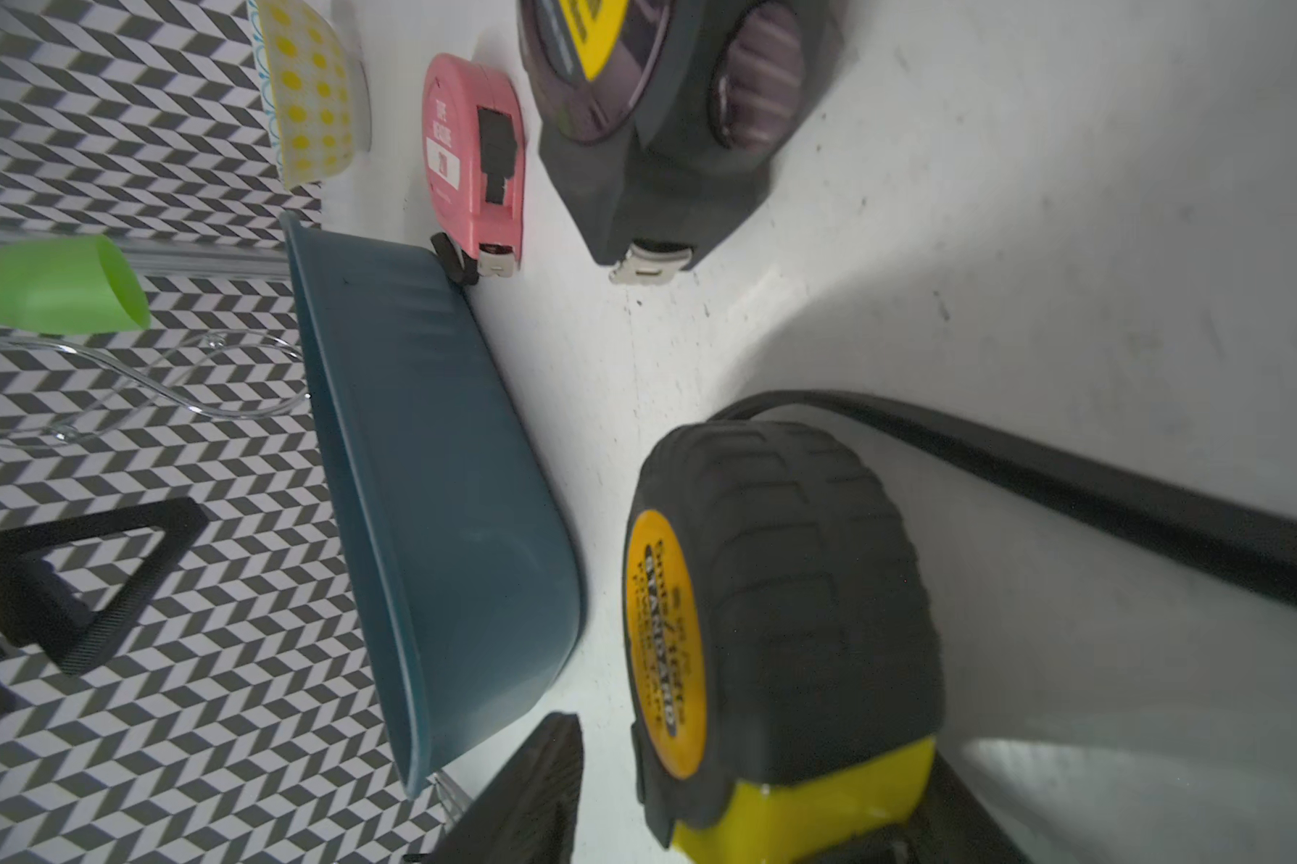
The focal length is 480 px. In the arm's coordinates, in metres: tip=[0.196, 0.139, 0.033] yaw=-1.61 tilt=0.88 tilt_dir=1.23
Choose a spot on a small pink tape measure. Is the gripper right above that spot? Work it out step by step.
Small pink tape measure: at (472, 119)
Spot straight below the gripper: (790, 665)
Error right in the image ~ -0.119 m
Error up in the image ~ 0.130 m
Image right, in the arm's axes = (cos(yaw), sin(yaw)) = (cos(-1.61), sin(-1.61)) = (-0.039, -0.999)
Image up, in the arm's axes = (-sin(yaw), cos(yaw)) = (0.999, -0.039)
Move = error right * image right + error up * image up = -0.119 * (-0.039, -0.999) + 0.130 * (0.999, -0.039) = (0.135, 0.114) m
New position = tip + move = (0.196, 0.139) + (0.135, 0.114) = (0.331, 0.253) m
Distance to move = sqrt(0.135**2 + 0.114**2) = 0.177 m
Lined up (within 0.02 m)? 0.177 >= 0.02, so no
